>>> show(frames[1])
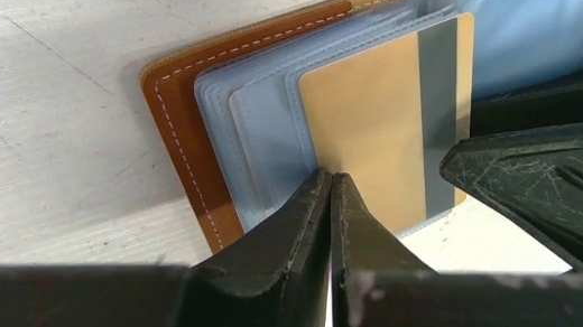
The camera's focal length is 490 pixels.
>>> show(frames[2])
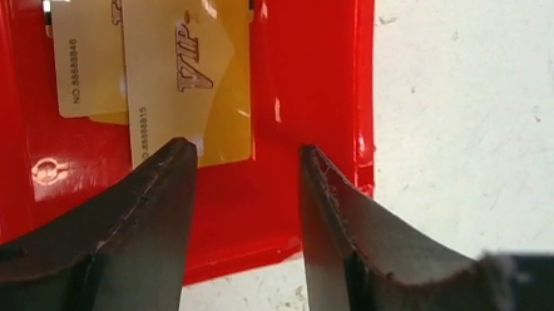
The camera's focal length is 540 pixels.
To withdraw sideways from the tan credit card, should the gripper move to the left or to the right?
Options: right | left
right
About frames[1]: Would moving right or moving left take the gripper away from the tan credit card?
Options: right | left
left
